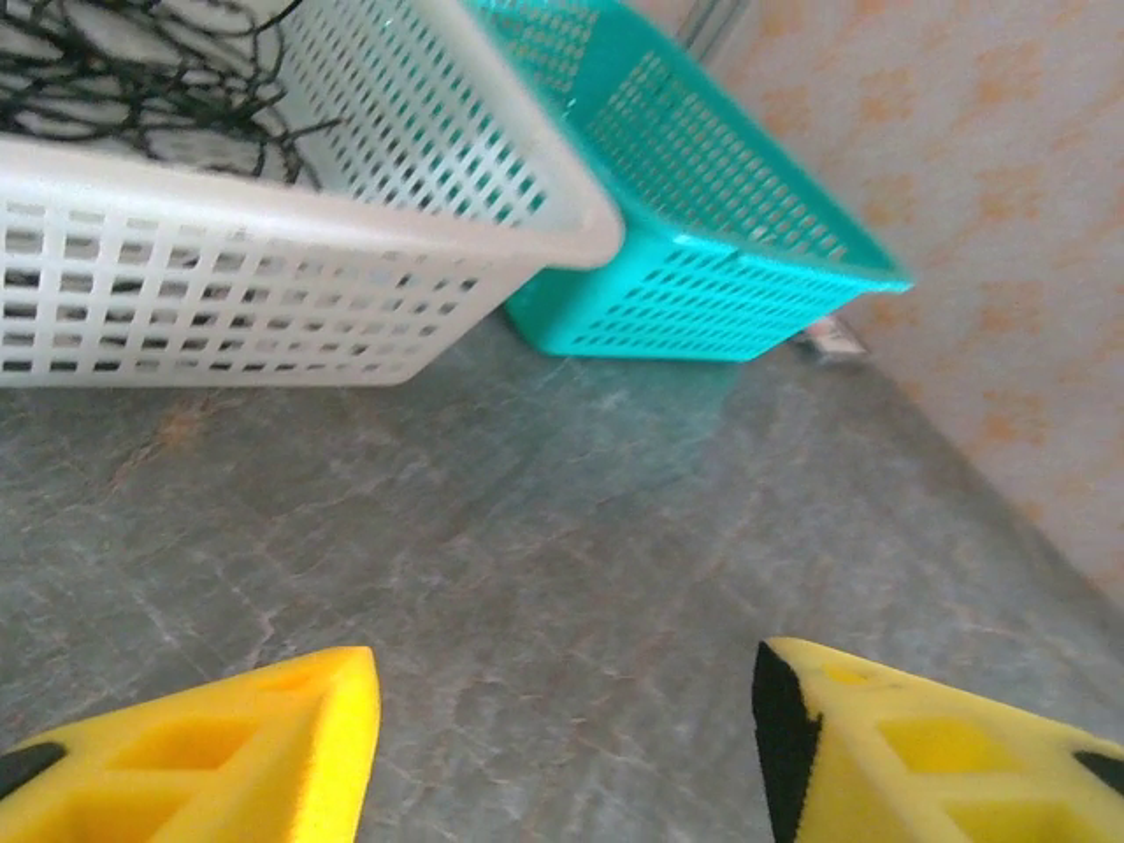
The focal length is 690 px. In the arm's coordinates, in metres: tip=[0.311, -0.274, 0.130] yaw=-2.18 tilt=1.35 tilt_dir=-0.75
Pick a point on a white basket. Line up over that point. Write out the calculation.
White basket: pixel (211, 281)
Going straight down, the gripper lands: below the picture
Gap right in the picture ≈ -0.078 m
Gap up in the picture ≈ 0.109 m
Picture right, in the arm's axes = (cos(yaw), sin(yaw)) = (cos(-2.18), sin(-2.18)) = (-0.572, -0.820)
Picture up, in the arm's axes = (-sin(yaw), cos(yaw)) = (0.820, -0.572)
Move = gap right × picture right + gap up × picture up = -0.078 × (-0.572, -0.820) + 0.109 × (0.820, -0.572) = (0.134, 0.002) m
New position = tip + move = (0.311, -0.274) + (0.134, 0.002) = (0.445, -0.272) m
Length of the move = √(0.134² + 0.002²) = 0.134 m
Lined up before moving (within 0.02 m)? 0.134 ≥ 0.02, so no
